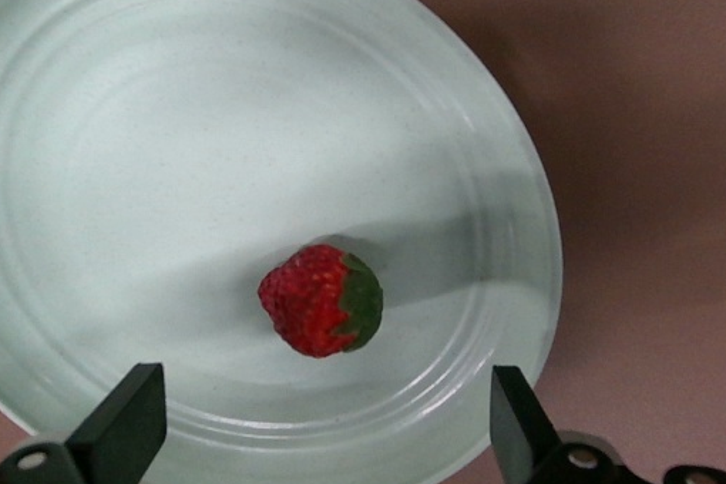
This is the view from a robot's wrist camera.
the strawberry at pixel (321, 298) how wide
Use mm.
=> About 32 mm, judging by the image.
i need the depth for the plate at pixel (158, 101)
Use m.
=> It's roughly 0.163 m from the lens.
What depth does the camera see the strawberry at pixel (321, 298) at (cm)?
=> Around 15.2 cm.
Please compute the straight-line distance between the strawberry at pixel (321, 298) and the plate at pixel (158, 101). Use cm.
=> I get 7.5 cm.
